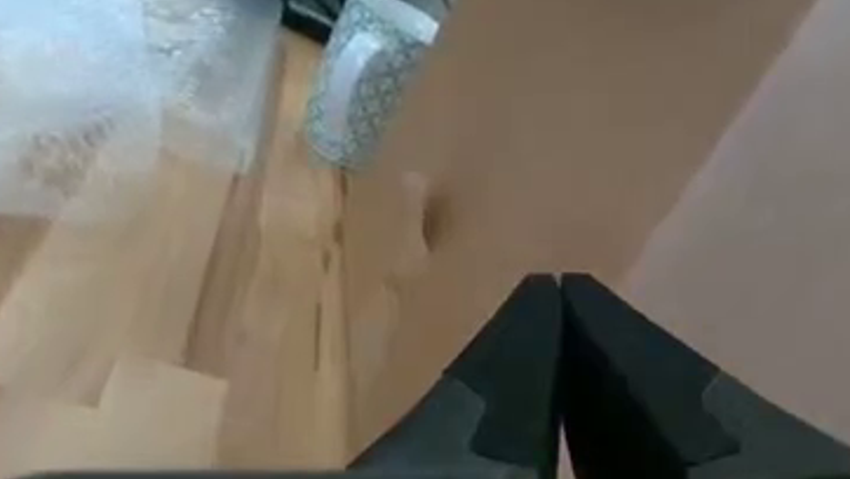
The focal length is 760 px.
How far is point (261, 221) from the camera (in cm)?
41.3
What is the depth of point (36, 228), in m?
0.320
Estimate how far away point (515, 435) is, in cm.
6.1
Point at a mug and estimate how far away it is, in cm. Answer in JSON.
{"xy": [383, 29], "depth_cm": 47.1}
